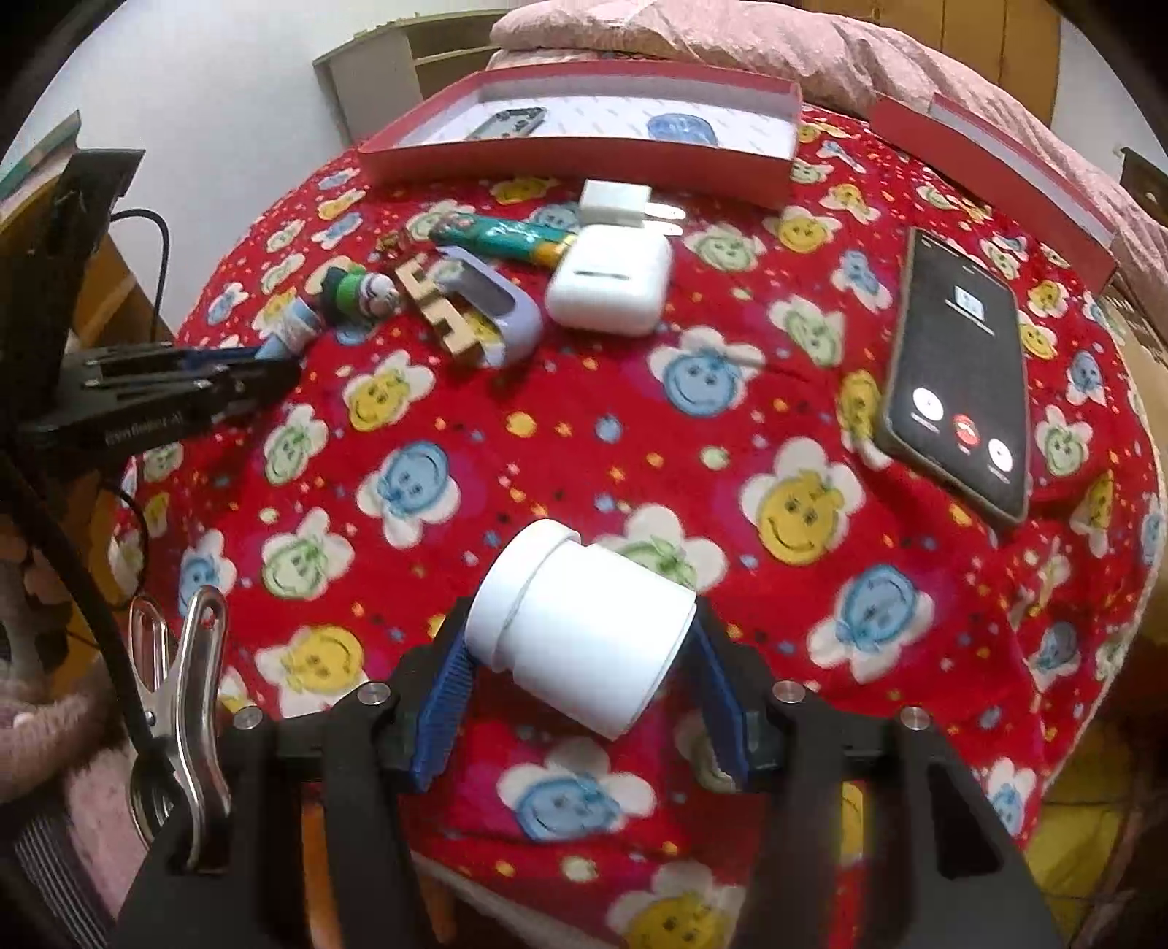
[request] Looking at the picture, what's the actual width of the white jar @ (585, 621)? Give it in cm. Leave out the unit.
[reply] 4.4
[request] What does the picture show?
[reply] A gripper holds a white container over a red flower-print cloth scattered with small items.
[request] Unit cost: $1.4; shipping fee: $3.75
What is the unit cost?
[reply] $1.4
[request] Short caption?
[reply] Gripper holding a white jar
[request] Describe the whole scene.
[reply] A gripper holds a small white container above a red cloth printed with smiling flowers. Small items, including a white earbud case, a charger plug and a phone, lie on the cloth, with a shallow red box behind them. A second gripper reaches in from the left, and pink bedding is visible at the back.
